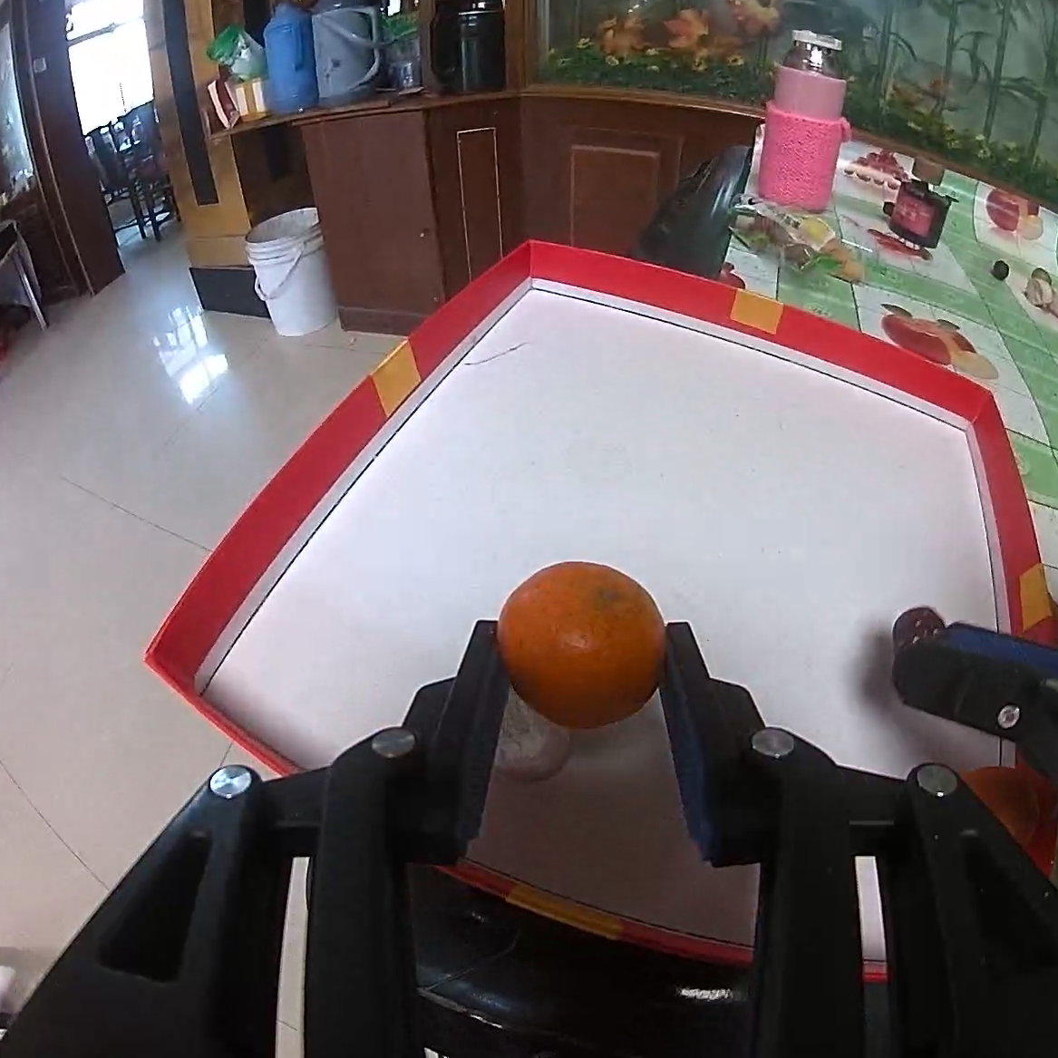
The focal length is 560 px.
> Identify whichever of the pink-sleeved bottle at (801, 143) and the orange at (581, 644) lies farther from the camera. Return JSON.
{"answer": "pink-sleeved bottle"}
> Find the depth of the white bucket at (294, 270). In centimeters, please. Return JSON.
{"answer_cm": 148.3}
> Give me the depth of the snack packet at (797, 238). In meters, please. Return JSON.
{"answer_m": 0.336}
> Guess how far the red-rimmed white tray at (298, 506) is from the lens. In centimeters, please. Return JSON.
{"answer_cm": 16.6}
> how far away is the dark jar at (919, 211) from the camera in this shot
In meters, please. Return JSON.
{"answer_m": 0.426}
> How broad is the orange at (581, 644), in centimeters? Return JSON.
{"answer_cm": 3.2}
